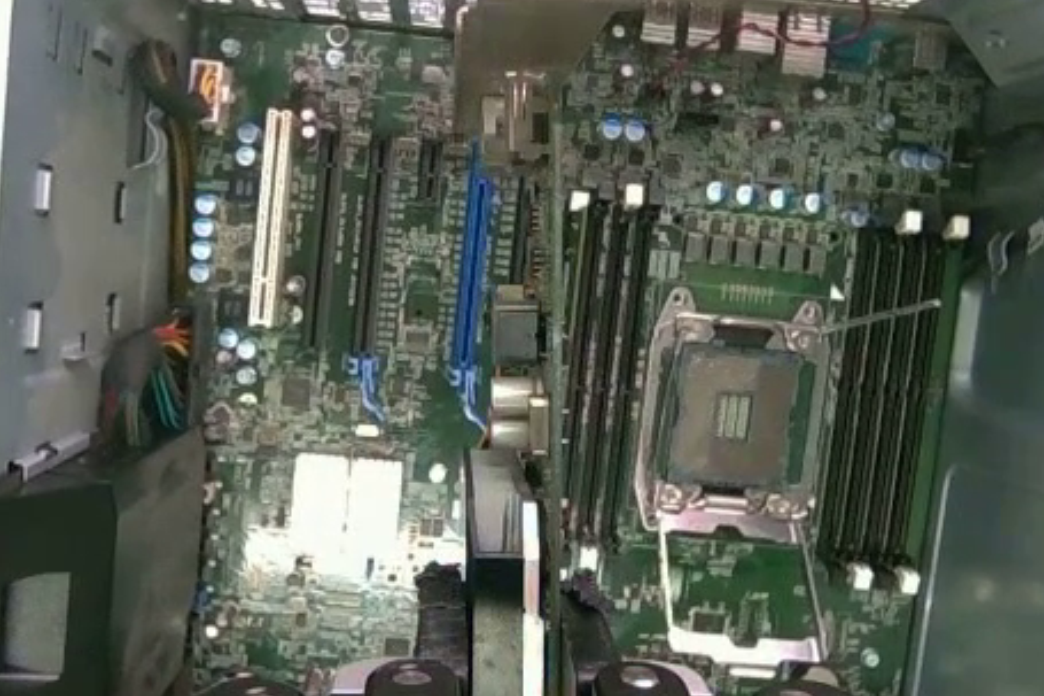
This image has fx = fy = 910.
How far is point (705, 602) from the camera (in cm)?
38.4
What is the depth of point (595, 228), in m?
0.37
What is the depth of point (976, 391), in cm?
36.5
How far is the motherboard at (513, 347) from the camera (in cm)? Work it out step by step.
Physical size ≈ 30.3 cm
Opposite edges: (217, 343), (944, 355)
Size in the image = √((944 − 217)² + (355 − 343)²) = 727 px
Depth = focal length × physical size / size in the image = 910 × 30.3 / 727 = 37.9 cm
